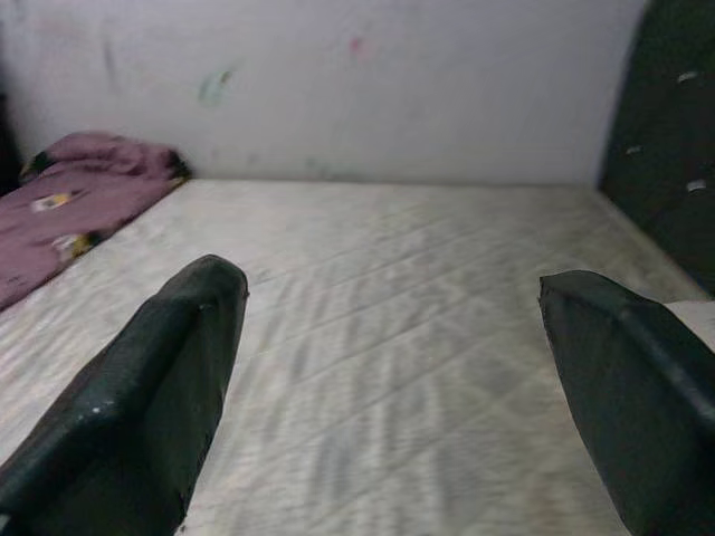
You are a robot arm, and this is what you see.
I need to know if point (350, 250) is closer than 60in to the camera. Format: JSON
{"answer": true}

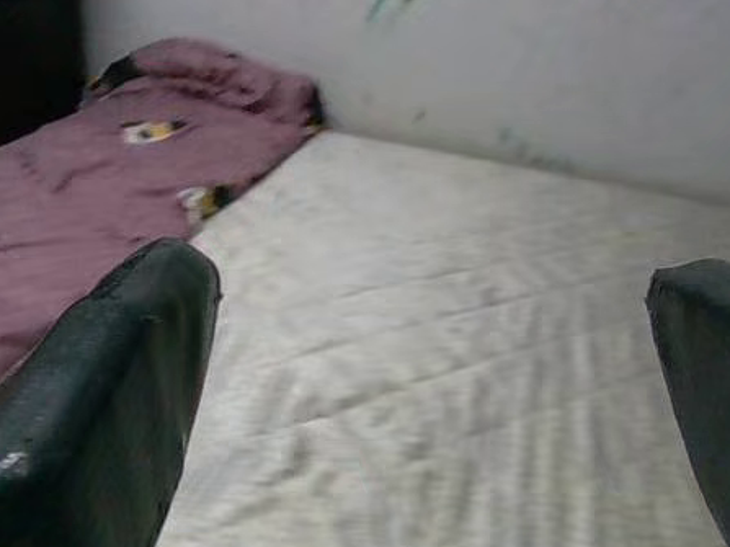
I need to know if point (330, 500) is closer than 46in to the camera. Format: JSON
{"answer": true}

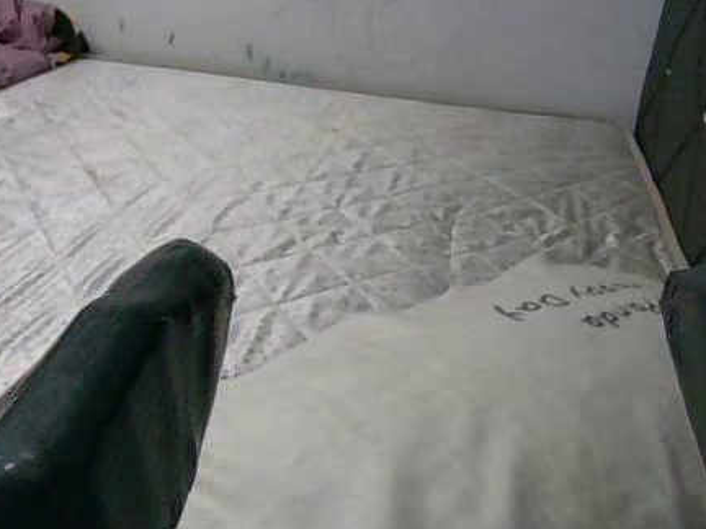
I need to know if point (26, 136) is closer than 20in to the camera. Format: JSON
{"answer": false}

